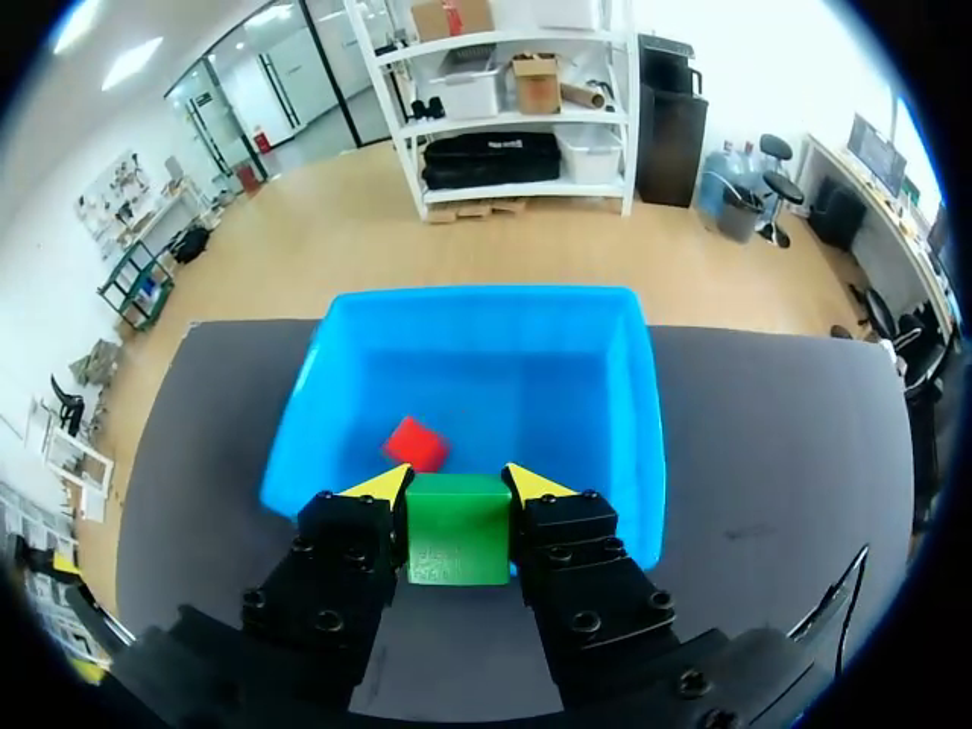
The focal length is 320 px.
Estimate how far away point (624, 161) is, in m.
1.21
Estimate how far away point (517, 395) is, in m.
0.24
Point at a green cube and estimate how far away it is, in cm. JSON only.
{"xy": [457, 512], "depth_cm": 9.5}
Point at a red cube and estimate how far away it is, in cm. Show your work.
Pixel: (413, 444)
Edge pixels: (393, 433), (441, 464)
Size in pixels = sqrt((441 - 393)^2 + (464 - 433)^2) = 57 px
Actual size ≈ 3.9 cm
Depth = focal length * actual size / size in pixels = 320 * 3.9 / 57 = 21.9 cm
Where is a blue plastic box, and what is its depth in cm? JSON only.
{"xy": [532, 375], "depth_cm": 24.9}
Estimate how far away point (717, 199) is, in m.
1.20
